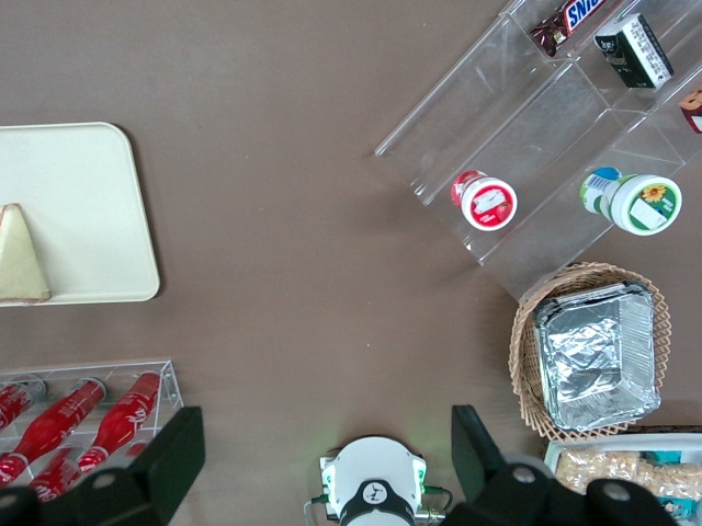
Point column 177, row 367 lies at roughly 70.9 cm from the camera.
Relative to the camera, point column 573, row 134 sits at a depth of 58.4 cm.
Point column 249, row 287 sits 65.8 cm from the camera.
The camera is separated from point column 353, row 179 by 60.4 cm.
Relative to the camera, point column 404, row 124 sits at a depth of 57.7 cm.
